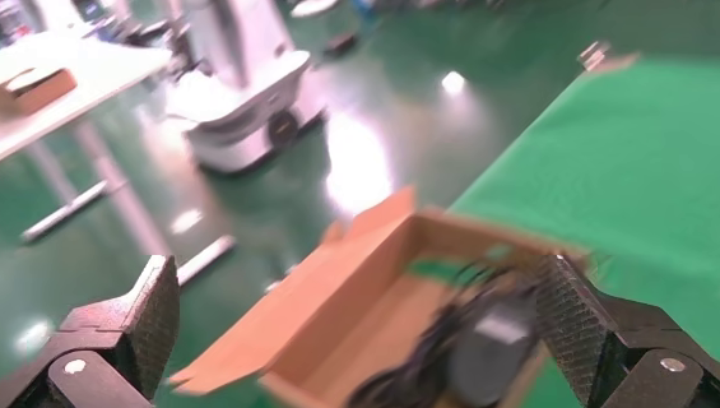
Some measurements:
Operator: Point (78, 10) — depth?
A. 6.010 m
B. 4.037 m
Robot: B
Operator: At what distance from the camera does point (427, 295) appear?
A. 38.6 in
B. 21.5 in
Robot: B
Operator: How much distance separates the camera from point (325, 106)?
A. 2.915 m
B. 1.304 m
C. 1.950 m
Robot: A
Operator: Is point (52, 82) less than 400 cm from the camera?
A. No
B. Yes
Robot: B
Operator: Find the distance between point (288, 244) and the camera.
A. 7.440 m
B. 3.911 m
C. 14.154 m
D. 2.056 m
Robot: D
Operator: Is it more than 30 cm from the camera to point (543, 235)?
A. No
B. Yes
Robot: B
